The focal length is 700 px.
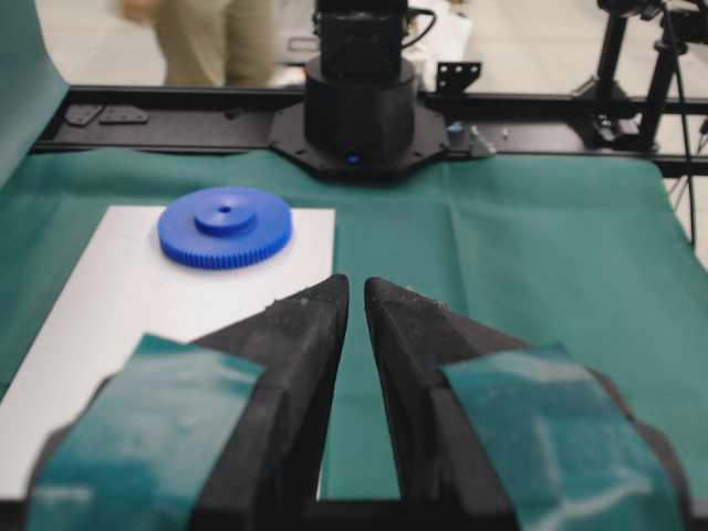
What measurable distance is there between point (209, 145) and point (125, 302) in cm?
26.1

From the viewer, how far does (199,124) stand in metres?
0.825

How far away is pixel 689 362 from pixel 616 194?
0.247 m

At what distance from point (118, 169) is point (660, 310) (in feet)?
1.685

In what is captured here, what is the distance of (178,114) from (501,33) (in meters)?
2.682

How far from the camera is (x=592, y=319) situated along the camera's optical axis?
0.541 m

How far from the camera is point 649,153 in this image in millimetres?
778

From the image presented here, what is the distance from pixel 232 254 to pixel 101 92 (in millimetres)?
414

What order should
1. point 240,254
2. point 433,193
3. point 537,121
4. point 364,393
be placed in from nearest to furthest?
point 364,393
point 240,254
point 433,193
point 537,121

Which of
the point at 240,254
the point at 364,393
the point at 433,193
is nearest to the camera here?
the point at 364,393

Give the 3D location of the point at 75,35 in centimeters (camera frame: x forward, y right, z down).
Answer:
(295.2, -112.0, -94.7)

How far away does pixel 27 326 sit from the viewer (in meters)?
0.524

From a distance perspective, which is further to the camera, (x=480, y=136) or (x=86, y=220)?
(x=480, y=136)

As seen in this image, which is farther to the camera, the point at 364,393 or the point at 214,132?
the point at 214,132

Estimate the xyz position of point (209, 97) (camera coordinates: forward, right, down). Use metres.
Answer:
(0.864, -0.162, -0.200)

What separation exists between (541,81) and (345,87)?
2.213 metres

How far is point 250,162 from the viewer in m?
0.728

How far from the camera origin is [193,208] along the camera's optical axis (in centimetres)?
62.7

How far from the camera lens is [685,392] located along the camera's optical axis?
1.560 feet

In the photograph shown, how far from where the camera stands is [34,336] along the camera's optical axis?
20.24 inches

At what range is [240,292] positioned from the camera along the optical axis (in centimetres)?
55.8

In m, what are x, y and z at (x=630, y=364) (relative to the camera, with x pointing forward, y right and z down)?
(0.497, 0.204, 0.074)

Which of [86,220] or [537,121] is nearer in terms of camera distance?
[86,220]
